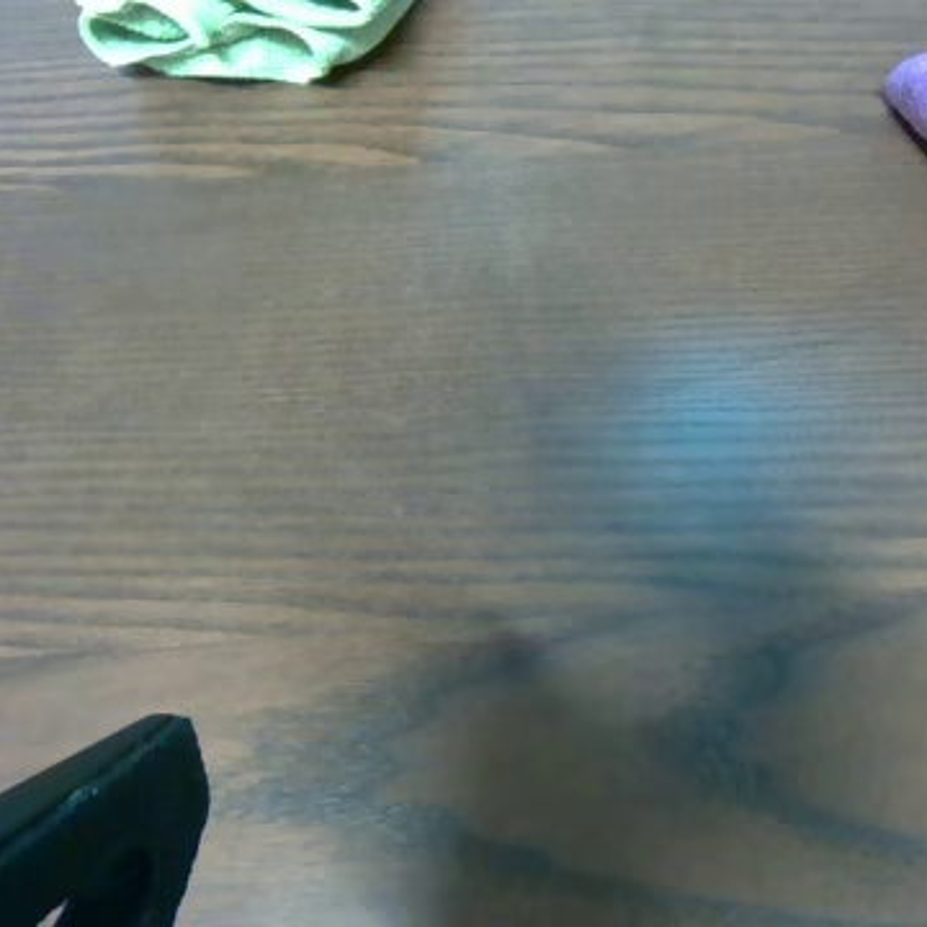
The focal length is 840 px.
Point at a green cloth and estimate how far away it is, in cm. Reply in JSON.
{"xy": [253, 39], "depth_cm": 31.8}
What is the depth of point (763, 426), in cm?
25.5
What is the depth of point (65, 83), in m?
0.346
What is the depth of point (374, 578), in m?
0.235
